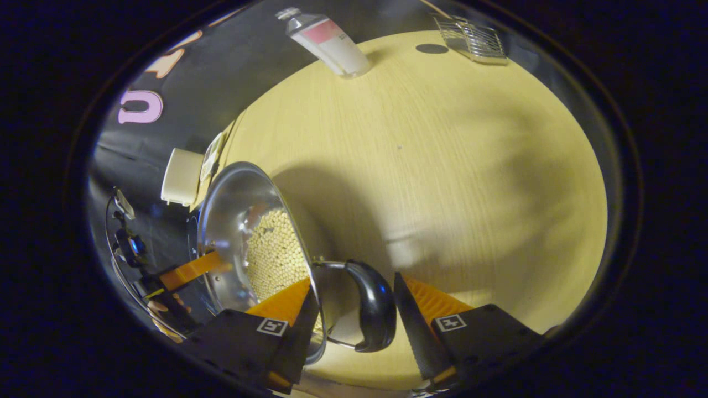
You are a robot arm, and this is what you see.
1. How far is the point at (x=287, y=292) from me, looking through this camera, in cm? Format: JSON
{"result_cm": 10.2}
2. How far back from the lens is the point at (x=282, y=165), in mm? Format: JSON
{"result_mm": 243}
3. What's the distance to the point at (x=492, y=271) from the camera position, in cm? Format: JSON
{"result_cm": 11.0}
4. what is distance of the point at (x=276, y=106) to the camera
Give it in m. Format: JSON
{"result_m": 0.293}
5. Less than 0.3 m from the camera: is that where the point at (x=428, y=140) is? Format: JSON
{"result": true}
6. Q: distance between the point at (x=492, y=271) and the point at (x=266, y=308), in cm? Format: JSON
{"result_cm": 17.6}
